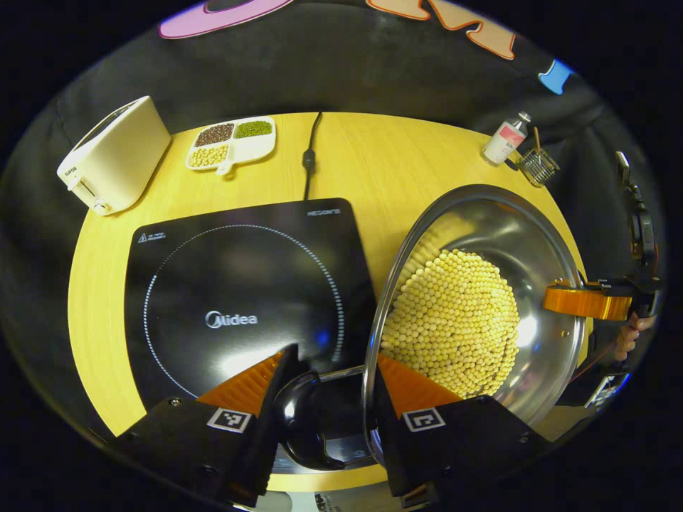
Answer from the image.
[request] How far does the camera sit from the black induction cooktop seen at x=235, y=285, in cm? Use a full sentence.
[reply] The camera is separated from the black induction cooktop seen at x=235, y=285 by 19.4 cm.
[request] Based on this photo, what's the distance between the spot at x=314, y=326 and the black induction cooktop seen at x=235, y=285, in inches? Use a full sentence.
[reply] The distance of the spot at x=314, y=326 from the black induction cooktop seen at x=235, y=285 is about 3.3 in.
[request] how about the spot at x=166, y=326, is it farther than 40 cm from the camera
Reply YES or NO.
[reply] NO
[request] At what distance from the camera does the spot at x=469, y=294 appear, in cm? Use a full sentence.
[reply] The estimated depth of the spot at x=469, y=294 from the camera is 19.1 cm.
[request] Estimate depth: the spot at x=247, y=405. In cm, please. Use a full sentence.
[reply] The estimated depth of the spot at x=247, y=405 from the camera is 7.2 cm.
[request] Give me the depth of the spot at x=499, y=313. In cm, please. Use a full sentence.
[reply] The spot at x=499, y=313 appears at a camera distance of 18.6 cm.
